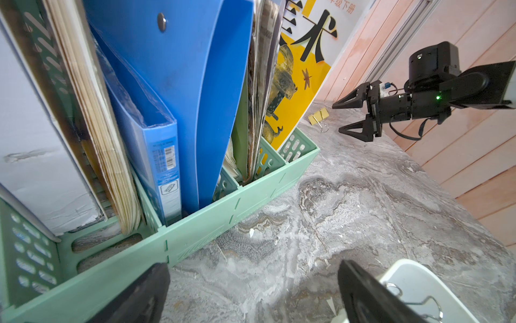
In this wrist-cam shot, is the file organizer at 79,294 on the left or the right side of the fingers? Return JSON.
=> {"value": "left"}
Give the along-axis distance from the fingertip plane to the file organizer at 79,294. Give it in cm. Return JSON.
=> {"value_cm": 0.7}
